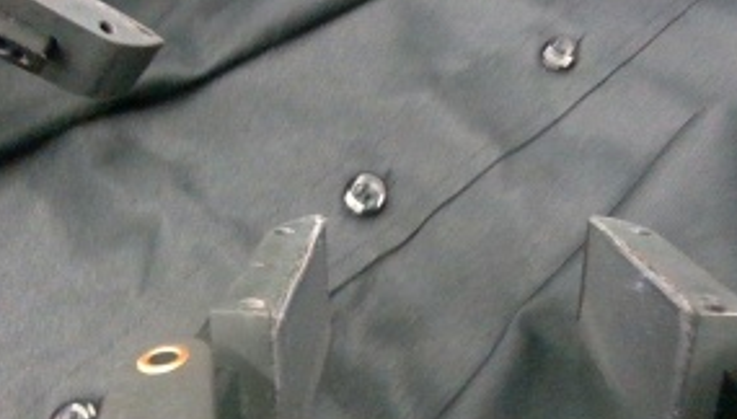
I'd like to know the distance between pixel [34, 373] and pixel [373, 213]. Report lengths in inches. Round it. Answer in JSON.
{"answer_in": 3}
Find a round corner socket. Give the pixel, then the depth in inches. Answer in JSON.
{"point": null, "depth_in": null}
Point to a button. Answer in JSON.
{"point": [363, 192]}
